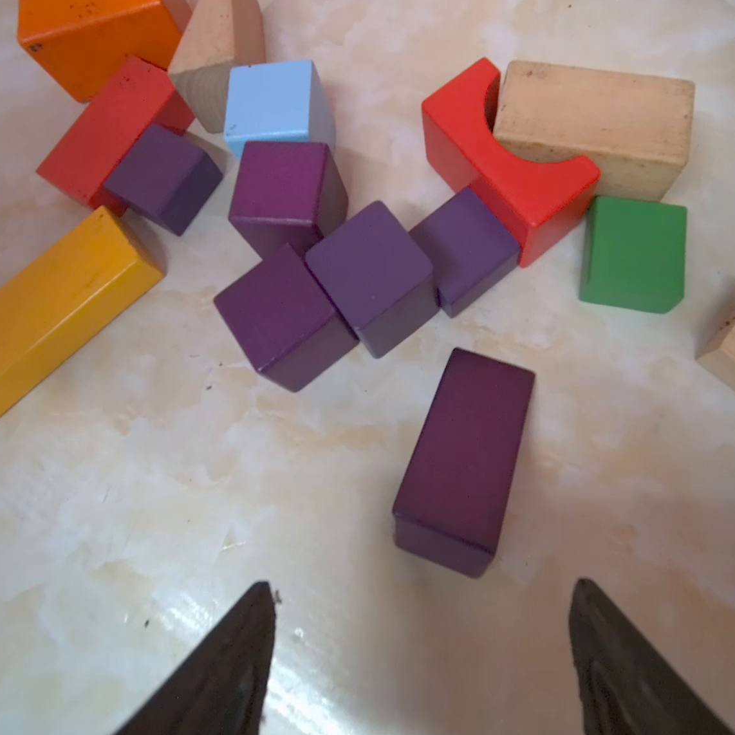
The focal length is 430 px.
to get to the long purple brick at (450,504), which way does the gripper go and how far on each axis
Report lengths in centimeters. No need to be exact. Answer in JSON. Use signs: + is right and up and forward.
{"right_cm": 1, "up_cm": 0, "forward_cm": 3}
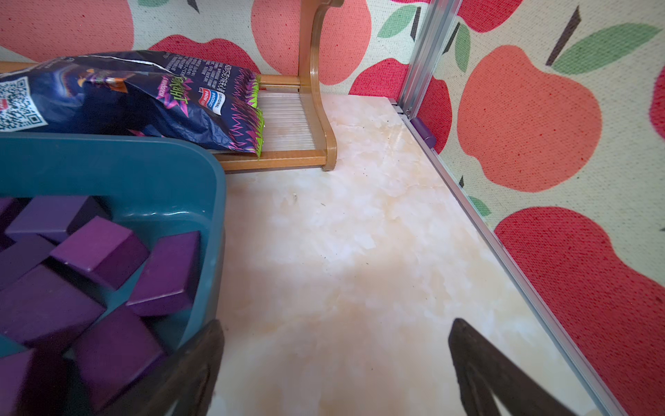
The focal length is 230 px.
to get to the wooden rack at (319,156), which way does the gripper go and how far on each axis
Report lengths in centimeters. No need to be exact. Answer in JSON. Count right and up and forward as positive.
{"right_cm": -2, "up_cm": 2, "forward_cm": 17}
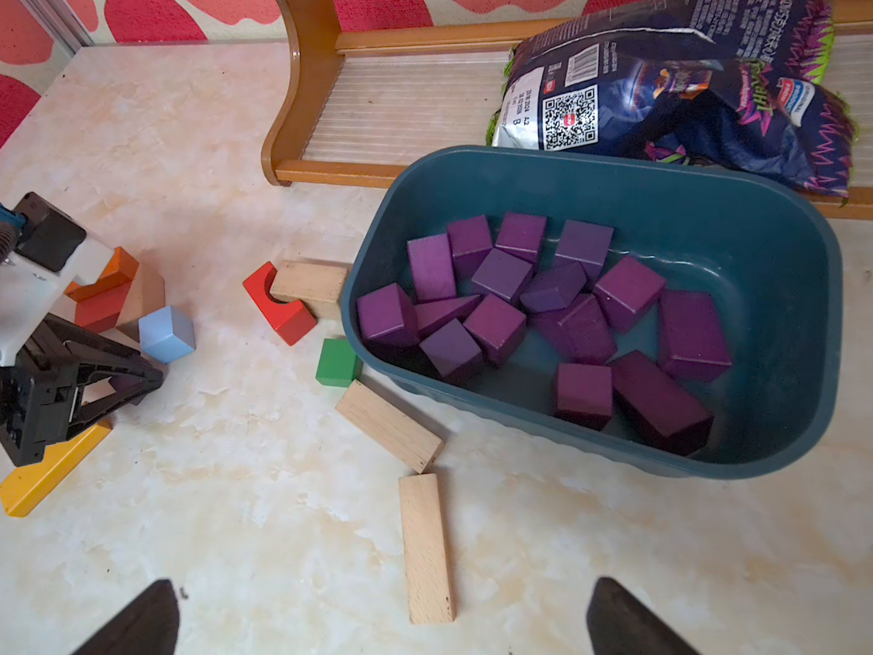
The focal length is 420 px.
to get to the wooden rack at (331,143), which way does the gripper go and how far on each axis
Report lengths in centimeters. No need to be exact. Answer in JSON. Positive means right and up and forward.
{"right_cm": -5, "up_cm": 8, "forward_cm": 41}
